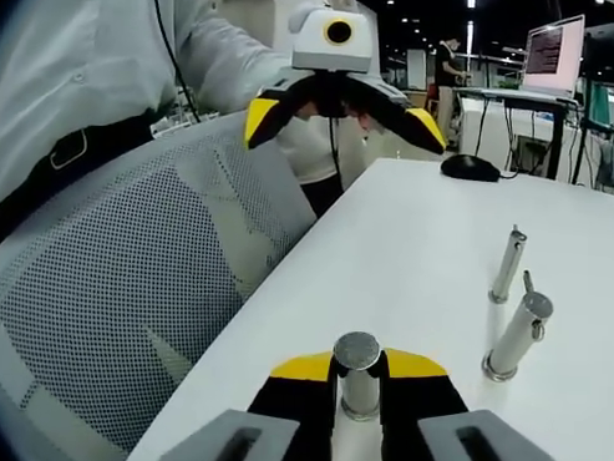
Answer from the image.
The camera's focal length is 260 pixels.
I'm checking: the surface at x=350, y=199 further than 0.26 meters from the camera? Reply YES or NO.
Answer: YES
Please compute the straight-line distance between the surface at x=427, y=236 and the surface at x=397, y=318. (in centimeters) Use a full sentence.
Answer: Taking depth into account, the surface at x=427, y=236 and the surface at x=397, y=318 are 12.2 centimeters apart.
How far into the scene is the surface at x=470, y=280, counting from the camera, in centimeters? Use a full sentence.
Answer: Looking through the camera, the surface at x=470, y=280 is about 19.7 centimeters away.
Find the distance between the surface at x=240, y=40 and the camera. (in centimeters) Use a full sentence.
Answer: Relative to the camera, the surface at x=240, y=40 sits at a depth of 30.3 centimeters.
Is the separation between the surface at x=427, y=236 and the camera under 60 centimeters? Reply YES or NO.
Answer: YES
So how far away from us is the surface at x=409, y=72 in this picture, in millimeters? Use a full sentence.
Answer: The surface at x=409, y=72 lies at roughly 4303 millimeters from the camera.
